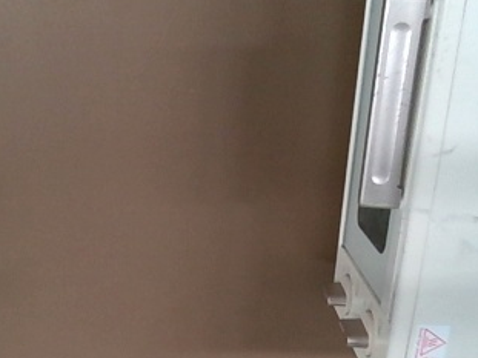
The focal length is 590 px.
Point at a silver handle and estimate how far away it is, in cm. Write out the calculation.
Location: (404, 8)
Edges: (373, 96), (411, 102)
Apparent size = sqrt((411 - 373)**2 + (102 - 96)**2) = 38 px
Physical size ~ 2.4 cm
Distance = focal length * physical size / apparent size = 590 * 2.4 / 38 = 37.3 cm
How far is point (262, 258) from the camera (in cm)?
60.8
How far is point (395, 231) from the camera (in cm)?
40.3
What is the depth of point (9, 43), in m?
0.535
